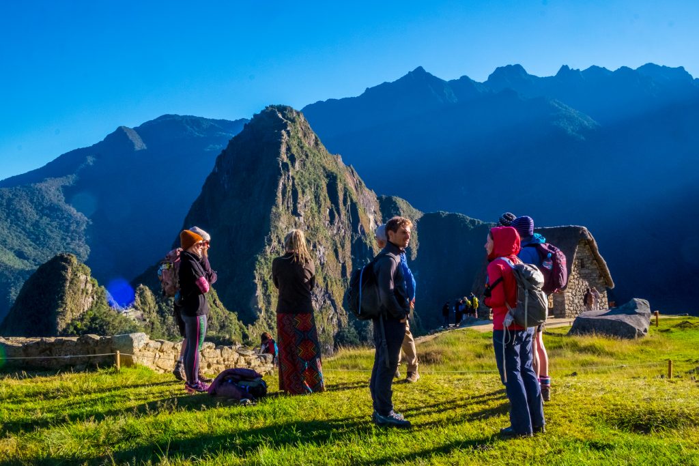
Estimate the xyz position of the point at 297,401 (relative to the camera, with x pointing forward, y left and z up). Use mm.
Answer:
(5312, 557, -1824)

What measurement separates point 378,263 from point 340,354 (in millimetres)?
9433

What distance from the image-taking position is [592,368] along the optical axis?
886 centimetres

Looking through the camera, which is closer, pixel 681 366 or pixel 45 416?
pixel 45 416

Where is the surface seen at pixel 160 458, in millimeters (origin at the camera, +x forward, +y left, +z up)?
(3809, 1469, -1752)

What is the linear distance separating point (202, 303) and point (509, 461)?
12.7ft

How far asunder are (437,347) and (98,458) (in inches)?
388

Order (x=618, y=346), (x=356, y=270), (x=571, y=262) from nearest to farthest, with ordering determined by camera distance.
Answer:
(x=356, y=270) < (x=618, y=346) < (x=571, y=262)

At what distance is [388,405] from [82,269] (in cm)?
6802

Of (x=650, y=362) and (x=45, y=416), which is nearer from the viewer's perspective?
(x=45, y=416)

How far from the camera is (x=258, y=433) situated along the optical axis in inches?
169

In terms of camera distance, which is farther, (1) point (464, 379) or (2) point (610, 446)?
(1) point (464, 379)

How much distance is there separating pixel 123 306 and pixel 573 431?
74.9 meters

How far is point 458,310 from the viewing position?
21594 mm

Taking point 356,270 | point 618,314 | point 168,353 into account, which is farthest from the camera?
point 618,314

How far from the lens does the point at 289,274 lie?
5.85 metres

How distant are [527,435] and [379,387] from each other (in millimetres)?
1288

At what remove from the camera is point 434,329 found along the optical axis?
19266 mm

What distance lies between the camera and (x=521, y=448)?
3.76 m

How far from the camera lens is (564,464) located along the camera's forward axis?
342 cm

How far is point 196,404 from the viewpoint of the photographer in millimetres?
5363

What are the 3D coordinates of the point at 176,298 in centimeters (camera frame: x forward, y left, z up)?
(598, 211, -80)

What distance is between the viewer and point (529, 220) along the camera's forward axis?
17.8 feet
